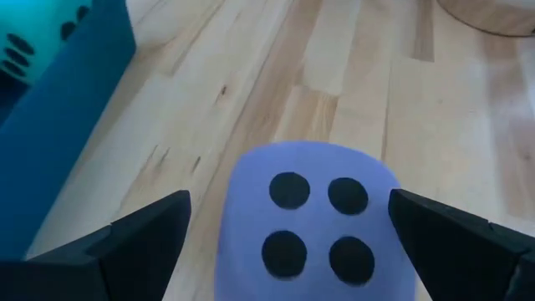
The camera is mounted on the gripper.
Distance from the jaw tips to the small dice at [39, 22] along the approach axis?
I'd say 0.10 metres.
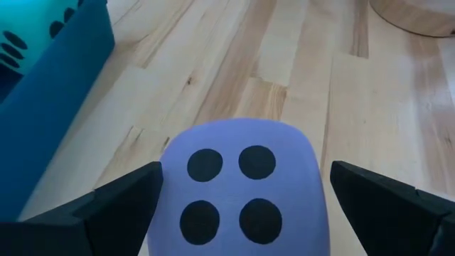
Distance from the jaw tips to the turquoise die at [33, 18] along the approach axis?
I'd say 0.10 metres.
